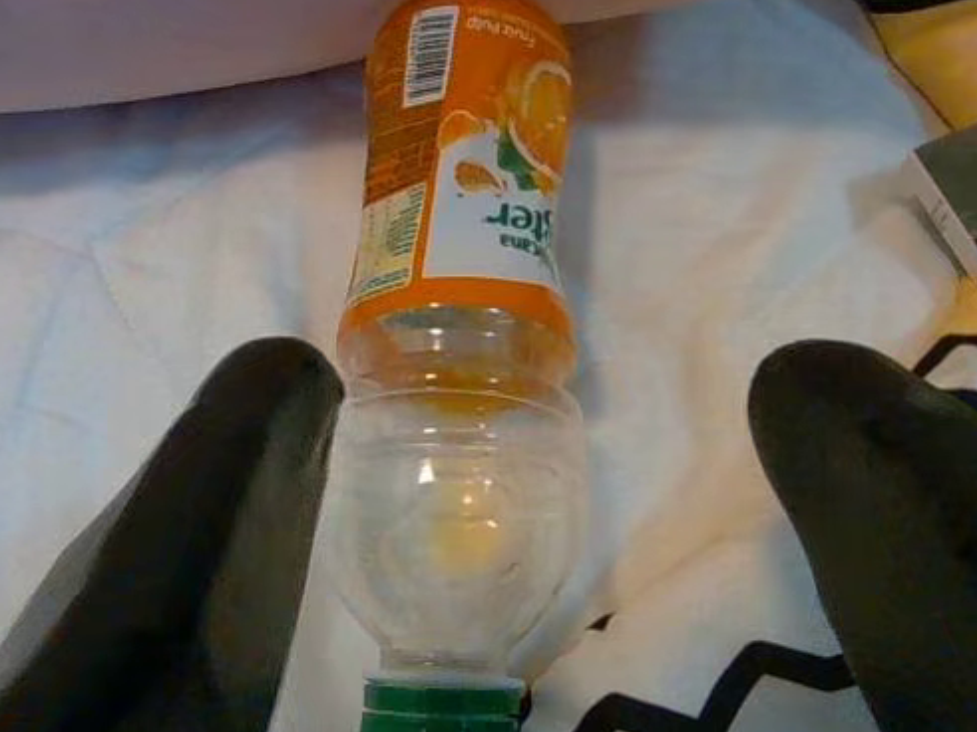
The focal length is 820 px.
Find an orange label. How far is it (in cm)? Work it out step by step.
Location: (470, 84)
Edges: (370, 155), (564, 165)
Size in pixels = sqrt((564 - 370)**2 + (165 - 155)**2) = 194 px
Real size ~ 4.7 cm
Distance = focal length * real size / size in pixels = 820 * 4.7 / 194 = 19.9 cm
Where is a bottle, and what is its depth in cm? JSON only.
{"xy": [456, 498], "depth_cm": 15.6}
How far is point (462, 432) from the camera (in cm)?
16.2
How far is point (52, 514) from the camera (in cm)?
18.9
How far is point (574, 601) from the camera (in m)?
0.166
